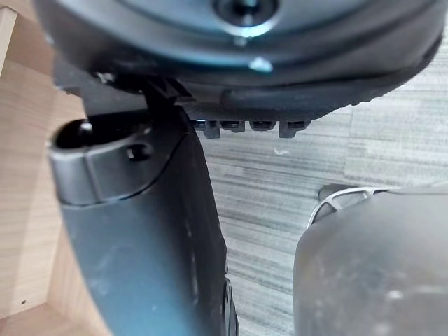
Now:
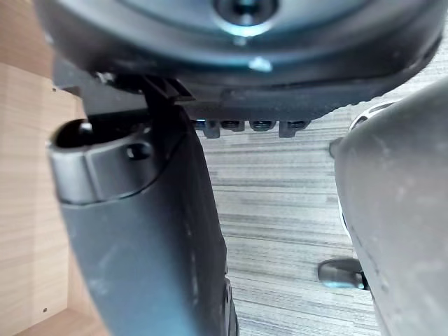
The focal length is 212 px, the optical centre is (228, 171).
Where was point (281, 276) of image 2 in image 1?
[253, 316]
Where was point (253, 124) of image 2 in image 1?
on the gripper
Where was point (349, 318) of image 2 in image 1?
out of view
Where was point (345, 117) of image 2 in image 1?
[342, 169]
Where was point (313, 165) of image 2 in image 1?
[302, 211]
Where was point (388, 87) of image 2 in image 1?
on the gripper
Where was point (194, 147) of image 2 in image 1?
on the gripper
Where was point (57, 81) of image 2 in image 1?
on the gripper
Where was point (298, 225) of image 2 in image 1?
[278, 268]
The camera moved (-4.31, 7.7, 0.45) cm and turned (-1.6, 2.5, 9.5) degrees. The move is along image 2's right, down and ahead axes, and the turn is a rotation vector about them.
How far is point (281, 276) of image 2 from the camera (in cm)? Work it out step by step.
In image 1: (253, 316)
Lens distortion: small
Corrected for the turn = (253, 316) rotated by (1.6, -2.5, -9.5) degrees = (266, 301)
Parallax in y = 301 - 276 = 25 px
Pixels from centre = 301 - 171 = 130 px
Depth = (focal length · move down - pixels from centre · move ahead) / parallax = (212 · 7.7 - 130 · 0.45) / 25 = (1632.4 - 58.5) / 25 = 1573.9 / 25 = 63.0 cm
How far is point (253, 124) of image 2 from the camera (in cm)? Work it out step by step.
In image 1: it moves with the camera, so can't triangulate
Estimated depth ≈ 10.2 cm
